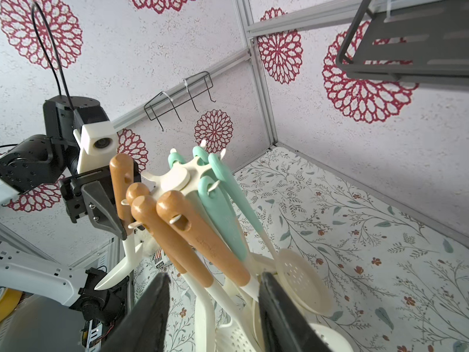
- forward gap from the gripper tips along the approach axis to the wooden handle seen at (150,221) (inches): 2
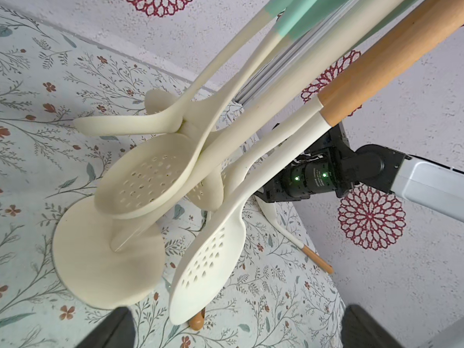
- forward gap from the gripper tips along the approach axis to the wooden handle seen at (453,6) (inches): 4
